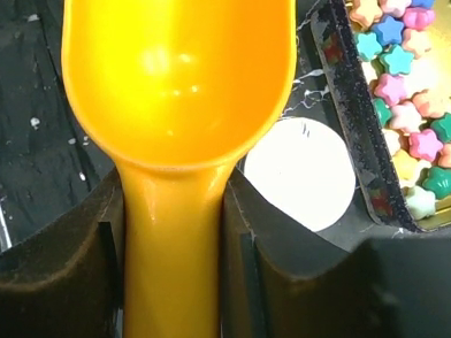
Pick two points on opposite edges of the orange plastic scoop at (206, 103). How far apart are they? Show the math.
Actual span ≈ 5.0 cm
Edge pixels: (69, 103), (285, 103)
Span in pixels = 285 − 69 = 216 px
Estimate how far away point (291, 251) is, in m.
0.079
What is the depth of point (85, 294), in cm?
7.3
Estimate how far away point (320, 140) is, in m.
0.360
